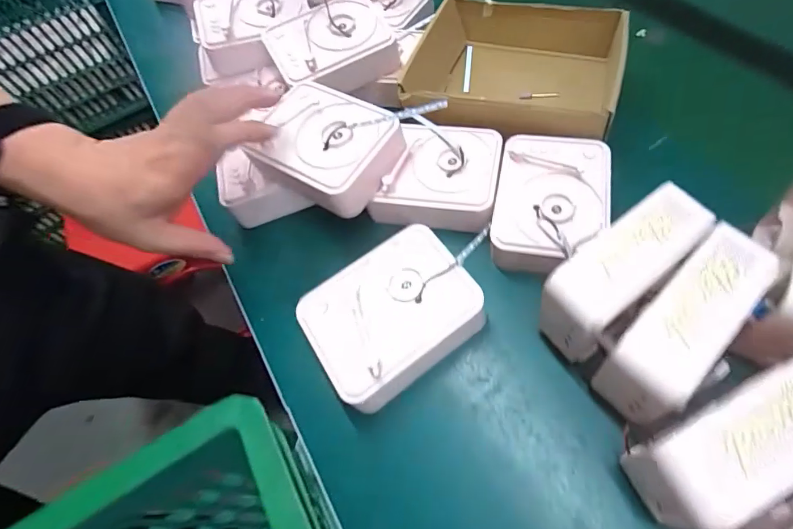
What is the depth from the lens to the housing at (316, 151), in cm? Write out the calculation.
Opposite edges: (265, 110), (379, 187)
Real size parallel to the image plane: about 12.7 cm
Apparent size = sqrt((379 - 265)^2 + (187 - 110)^2) = 138 px
Focal length: about 440 px
Depth = focal length * real size / apparent size = 440 * 12.7 / 138 = 40.5 cm
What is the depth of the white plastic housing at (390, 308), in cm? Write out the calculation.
Opposite edges: (325, 374), (468, 272)
Real size parallel to the image plane: about 14.1 cm
Apparent size = sqrt((468 - 325)^2 + (374 - 272)^2) = 176 px
Depth = focal length * real size / apparent size = 440 * 14.1 / 176 = 35.2 cm
